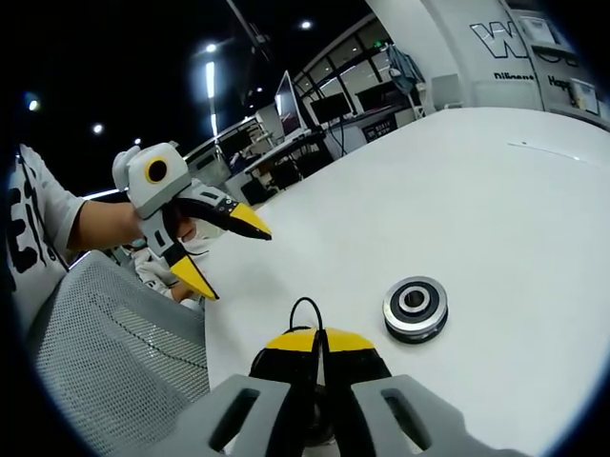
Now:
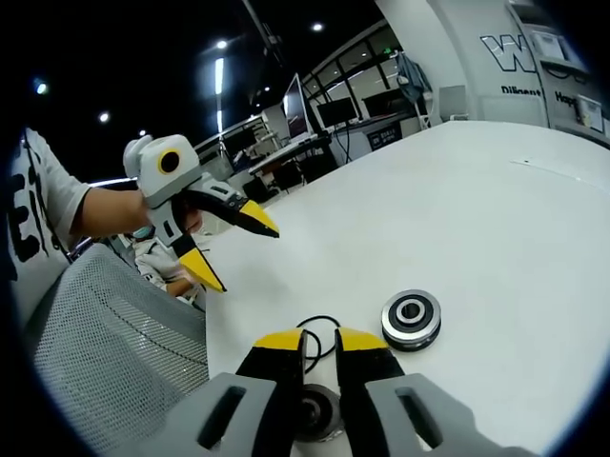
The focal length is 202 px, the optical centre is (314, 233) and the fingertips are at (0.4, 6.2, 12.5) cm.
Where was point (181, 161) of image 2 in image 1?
[169, 169]
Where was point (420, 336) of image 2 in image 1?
[426, 326]
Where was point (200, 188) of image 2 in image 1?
[190, 195]
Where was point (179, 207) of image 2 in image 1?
[171, 215]
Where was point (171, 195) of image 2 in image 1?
[161, 204]
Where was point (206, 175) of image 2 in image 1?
[195, 182]
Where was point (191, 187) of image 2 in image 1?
[181, 194]
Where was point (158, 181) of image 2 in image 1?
[147, 191]
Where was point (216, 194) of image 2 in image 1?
[206, 200]
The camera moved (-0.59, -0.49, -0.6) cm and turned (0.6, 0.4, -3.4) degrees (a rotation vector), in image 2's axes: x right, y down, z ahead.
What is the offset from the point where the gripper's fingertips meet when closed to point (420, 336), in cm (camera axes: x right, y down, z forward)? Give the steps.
Same point in image 1: (426, 326)
Lens distortion: too large to triangulate
Depth ≈ 10.0 cm
Right of the camera ≈ 6.6 cm
Down from the camera ≈ 6.3 cm
Offset = (right, down, depth) - fingertips = (6.6, 6.3, 10.0) - (0.4, 6.2, 12.5) = (6.2, 0.1, -2.5) cm
If I closed now, would that point be between the fingertips? no
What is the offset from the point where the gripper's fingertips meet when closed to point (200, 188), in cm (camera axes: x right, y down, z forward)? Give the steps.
Same point in image 1: (190, 195)
Lens distortion: too large to triangulate
Depth ≈ 20.4 cm
Right of the camera ≈ -13.1 cm
Down from the camera ≈ -5.2 cm
Offset = (right, down, depth) - fingertips = (-13.1, -5.2, 20.4) - (0.4, 6.2, 12.5) = (-13.5, -11.4, 7.9) cm
If I closed now, would that point be between the fingertips? no
